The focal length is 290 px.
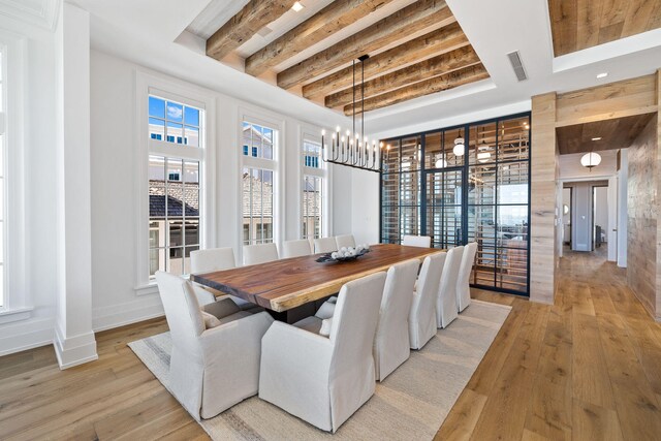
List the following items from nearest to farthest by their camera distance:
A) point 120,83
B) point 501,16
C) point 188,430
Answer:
point 188,430 < point 501,16 < point 120,83

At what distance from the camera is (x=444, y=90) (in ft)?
13.6

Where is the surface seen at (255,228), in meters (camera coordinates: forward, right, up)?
(4.68, -1.20, -0.13)

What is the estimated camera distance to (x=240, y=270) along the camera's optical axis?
2617 millimetres

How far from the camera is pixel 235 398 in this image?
189cm

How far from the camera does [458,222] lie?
16.6ft

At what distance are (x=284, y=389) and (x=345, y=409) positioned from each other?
0.39 meters

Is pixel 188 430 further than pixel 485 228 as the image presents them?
No

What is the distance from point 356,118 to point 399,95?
1.05 m

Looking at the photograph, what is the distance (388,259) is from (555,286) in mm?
2995

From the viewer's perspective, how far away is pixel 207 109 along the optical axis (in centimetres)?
393

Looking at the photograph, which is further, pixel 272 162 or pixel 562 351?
pixel 272 162

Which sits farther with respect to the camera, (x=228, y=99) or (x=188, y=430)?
(x=228, y=99)

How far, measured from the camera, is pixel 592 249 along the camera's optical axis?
9281mm

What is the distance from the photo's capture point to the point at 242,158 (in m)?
4.32

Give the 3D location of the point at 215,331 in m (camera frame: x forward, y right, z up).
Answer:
(1.76, -0.69, -0.66)

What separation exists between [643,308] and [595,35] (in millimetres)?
3418

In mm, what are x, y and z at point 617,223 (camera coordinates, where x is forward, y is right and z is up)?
(6867, 6726, -73)

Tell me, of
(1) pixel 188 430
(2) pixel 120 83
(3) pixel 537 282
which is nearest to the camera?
(1) pixel 188 430

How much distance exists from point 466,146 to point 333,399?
15.1ft

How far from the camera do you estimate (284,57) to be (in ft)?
10.4

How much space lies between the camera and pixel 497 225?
15.3 ft

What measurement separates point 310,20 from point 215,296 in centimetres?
273
